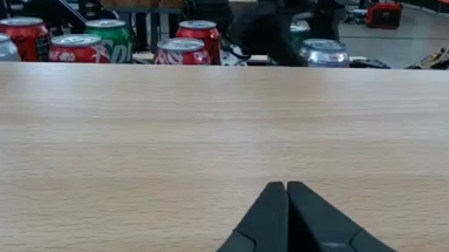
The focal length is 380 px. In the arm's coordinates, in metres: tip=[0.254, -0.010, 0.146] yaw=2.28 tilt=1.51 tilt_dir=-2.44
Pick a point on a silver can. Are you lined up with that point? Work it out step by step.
Silver can: pixel (322, 52)
Going straight down, the gripper lands at: (283, 233)
Gap right in the image ≈ 0.087 m
Gap up in the image ≈ 0.404 m
Image right, in the arm's axes = (cos(yaw), sin(yaw)) = (cos(2.28), sin(2.28)) = (-0.651, 0.759)
Image up, in the arm's axes = (-sin(yaw), cos(yaw)) = (-0.759, -0.651)
Move = gap right × image right + gap up × image up = 0.087 × (-0.651, 0.759) + 0.404 × (-0.759, -0.651) = (-0.363, -0.197) m
Goal = tip + move = (0.254, -0.010) + (-0.363, -0.197) = (-0.109, -0.207) m
Distance to move = √((-0.363)² + (-0.197)²) = 0.413 m
Lined up (within 0.02 m)? 0.413 ≥ 0.02, so no
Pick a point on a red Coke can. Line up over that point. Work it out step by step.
Red Coke can: pixel (77, 48)
Going straight down, the gripper lands at: (283, 233)
Gap right in the image ≈ -0.202 m
Gap up in the image ≈ 0.339 m
Image right, in the arm's axes = (cos(yaw), sin(yaw)) = (cos(2.28), sin(2.28)) = (-0.651, 0.759)
Image up, in the arm's axes = (-sin(yaw), cos(yaw)) = (-0.759, -0.651)
Move = gap right × image right + gap up × image up = -0.202 × (-0.651, 0.759) + 0.339 × (-0.759, -0.651) = (-0.126, -0.374) m
Goal = tip + move = (0.254, -0.010) + (-0.126, -0.374) = (0.128, -0.384) m
Distance to move = √((-0.126)² + (-0.374)²) = 0.395 m
Lined up already (within 0.02 m)? 0.395 ≥ 0.02, so no
